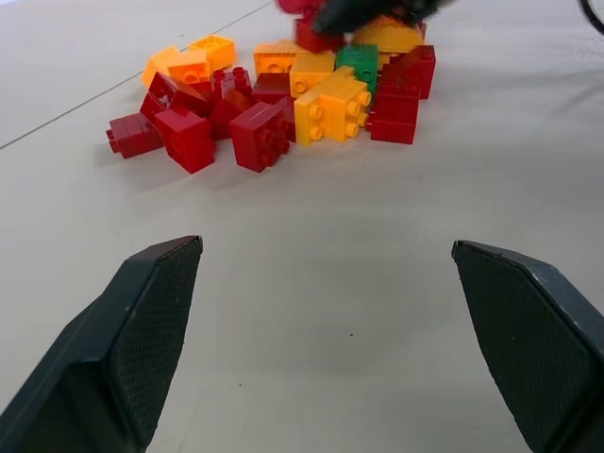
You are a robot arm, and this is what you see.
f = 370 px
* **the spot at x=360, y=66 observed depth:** 26 cm
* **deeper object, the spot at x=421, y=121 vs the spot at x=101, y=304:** the spot at x=421, y=121
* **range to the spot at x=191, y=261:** 9 cm
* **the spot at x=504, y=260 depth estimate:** 8 cm
